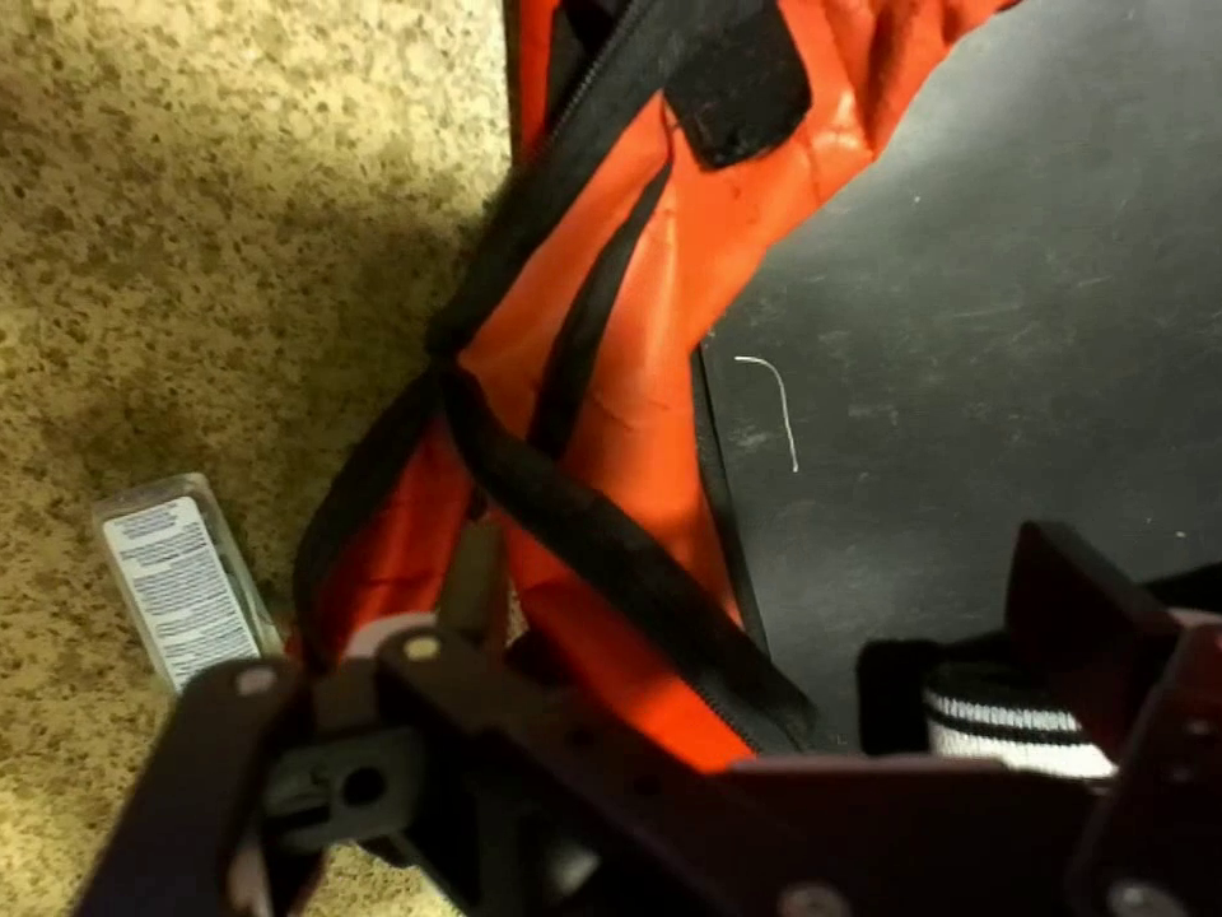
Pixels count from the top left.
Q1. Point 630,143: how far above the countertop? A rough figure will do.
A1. About 3 inches

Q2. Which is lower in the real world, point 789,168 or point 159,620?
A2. Point 159,620

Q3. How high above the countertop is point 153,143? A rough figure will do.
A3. About 0 inches

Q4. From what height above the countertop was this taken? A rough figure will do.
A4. About 12 inches

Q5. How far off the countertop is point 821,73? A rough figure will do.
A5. About 2 inches

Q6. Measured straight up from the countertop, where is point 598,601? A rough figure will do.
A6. About 3 inches

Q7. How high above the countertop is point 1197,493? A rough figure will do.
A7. About 0 inches

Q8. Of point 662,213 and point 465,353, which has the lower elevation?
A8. Point 662,213

